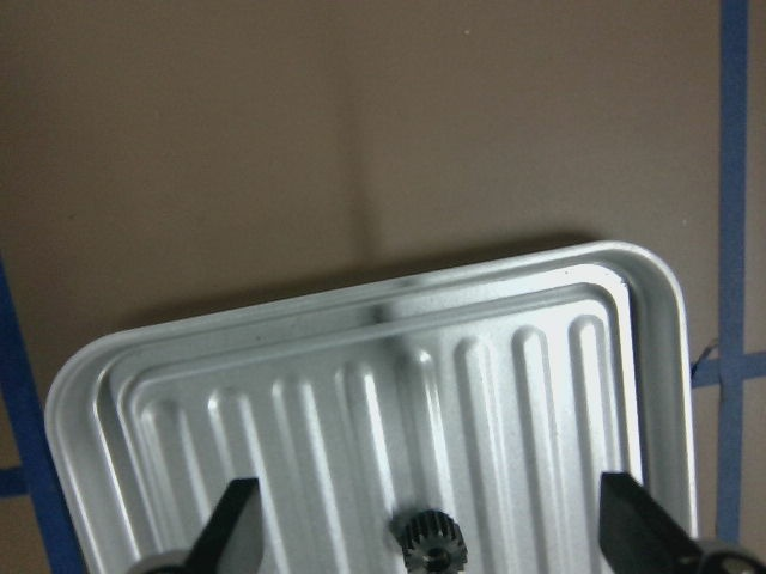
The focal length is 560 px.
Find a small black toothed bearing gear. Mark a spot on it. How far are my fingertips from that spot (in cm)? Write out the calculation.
Where the fingertips would meet: at (426, 487), depth ≈ 16.0 cm
Small black toothed bearing gear: at (432, 541), depth ≈ 18.6 cm
Forward = object depth − fingertip depth = 18.6 − 16.0 = 2.6 cm
Right of the fingertips ≈ 0.4 cm
Down from the fingertips ≈ 2.7 cm
Straight-line distance = √(forward² + right² + down²) = √(2.6² + 0.4² + 2.7²) = 3.8 cm
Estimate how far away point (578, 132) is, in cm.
17.8
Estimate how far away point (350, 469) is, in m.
0.183
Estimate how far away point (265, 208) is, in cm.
17.0
